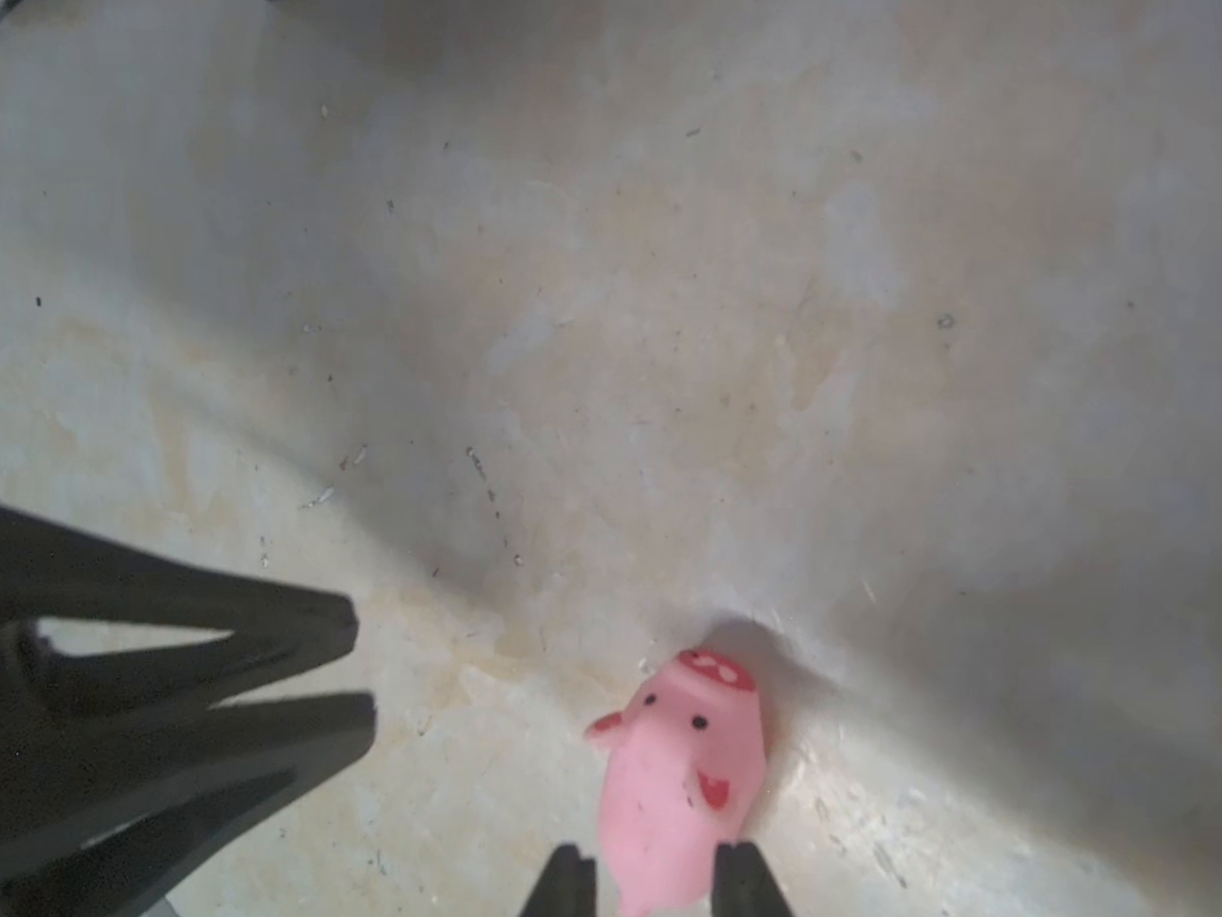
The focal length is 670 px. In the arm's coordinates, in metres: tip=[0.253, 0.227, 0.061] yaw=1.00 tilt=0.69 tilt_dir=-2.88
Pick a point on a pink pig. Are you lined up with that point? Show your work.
Pink pig: pixel (685, 731)
Going straight down, the gripper lands at: (810, 727)
Error right in the image ≈ -0.016 m
Error up in the image ≈ 0.004 m
Image right, in the arm's axes = (cos(yaw), sin(yaw)) = (cos(1.00), sin(1.00)) = (0.540, 0.841)
Image up, in the arm's axes = (-sin(yaw), cos(yaw)) = (-0.841, 0.540)
Move = error right * image right + error up * image up = -0.016 * (0.540, 0.841) + 0.004 * (-0.841, 0.540) = (-0.012, -0.011) m
Target = tip + move = (0.253, 0.227) + (-0.012, -0.011) = (0.241, 0.216) m
Length of the move = sqrt((-0.012)^2 + (-0.011)^2) = 0.016 m
Lined up (within 0.02 m)? 0.016 < 0.02, so yes
